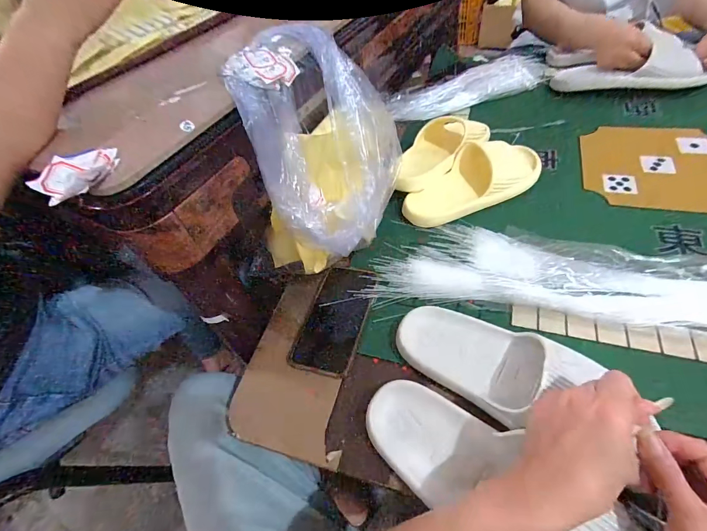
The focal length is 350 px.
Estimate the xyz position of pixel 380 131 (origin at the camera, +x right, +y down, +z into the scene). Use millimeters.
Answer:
(38, -190, 499)

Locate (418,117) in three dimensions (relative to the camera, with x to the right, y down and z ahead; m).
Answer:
(0.147, -0.333, 0.791)

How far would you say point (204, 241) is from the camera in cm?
38.9

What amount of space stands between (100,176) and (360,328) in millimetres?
320

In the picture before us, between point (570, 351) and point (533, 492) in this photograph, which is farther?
point (570, 351)

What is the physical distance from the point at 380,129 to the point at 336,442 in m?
0.409

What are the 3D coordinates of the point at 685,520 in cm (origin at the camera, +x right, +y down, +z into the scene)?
(22.9, 17.6, 24.2)

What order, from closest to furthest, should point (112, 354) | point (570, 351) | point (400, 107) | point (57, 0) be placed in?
1. point (570, 351)
2. point (57, 0)
3. point (112, 354)
4. point (400, 107)

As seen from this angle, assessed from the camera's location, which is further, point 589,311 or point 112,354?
point 112,354

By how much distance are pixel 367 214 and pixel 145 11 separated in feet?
1.725

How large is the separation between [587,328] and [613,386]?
17.8cm

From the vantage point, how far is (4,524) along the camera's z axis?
928 mm

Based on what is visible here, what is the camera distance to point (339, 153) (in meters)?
0.459

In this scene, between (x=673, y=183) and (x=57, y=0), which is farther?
(x=673, y=183)

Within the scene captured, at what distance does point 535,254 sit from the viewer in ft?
1.551

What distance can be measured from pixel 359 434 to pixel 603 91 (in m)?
0.838

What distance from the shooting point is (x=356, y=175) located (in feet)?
1.525

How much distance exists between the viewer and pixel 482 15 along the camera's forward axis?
91.07 inches

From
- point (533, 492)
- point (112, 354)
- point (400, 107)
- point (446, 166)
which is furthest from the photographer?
point (400, 107)

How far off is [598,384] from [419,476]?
18.1 cm

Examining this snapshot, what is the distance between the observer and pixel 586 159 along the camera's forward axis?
62.1 cm

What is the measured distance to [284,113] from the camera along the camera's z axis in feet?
1.296

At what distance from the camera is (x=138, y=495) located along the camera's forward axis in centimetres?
90.0
